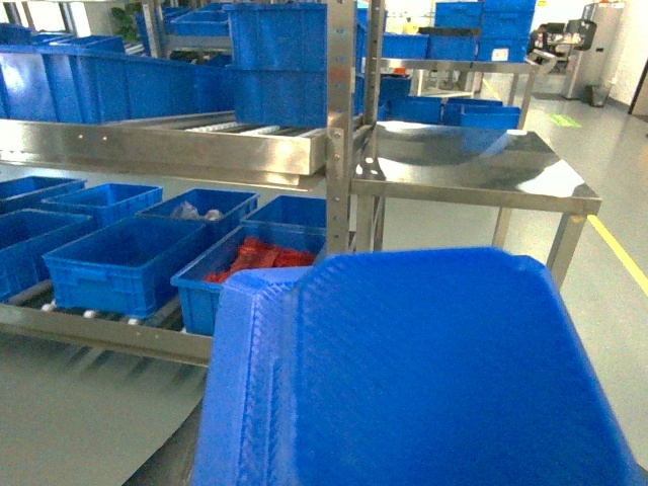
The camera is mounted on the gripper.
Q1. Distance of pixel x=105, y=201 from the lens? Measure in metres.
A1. 2.047

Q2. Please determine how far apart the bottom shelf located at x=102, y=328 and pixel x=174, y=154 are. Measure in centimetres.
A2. 61.6

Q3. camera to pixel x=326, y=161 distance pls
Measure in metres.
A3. 0.909

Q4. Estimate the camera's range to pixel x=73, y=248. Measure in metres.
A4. 1.270

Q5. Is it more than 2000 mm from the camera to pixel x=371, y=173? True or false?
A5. false

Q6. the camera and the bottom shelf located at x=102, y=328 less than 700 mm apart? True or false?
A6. false

